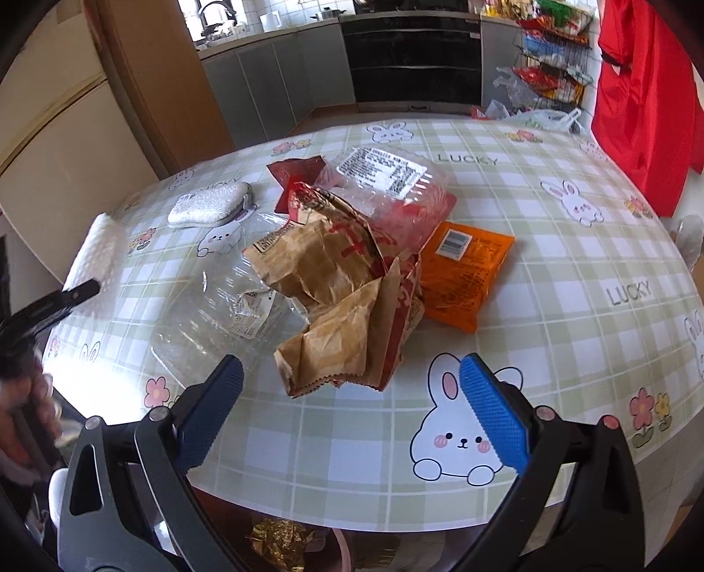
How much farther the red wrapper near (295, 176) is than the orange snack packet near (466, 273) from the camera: 0.088 meters.
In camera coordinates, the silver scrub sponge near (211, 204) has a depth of 0.341 meters.
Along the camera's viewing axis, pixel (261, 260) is 0.172 meters out.
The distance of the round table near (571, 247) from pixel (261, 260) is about 0.303 meters.
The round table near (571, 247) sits 0.221 meters from the camera.
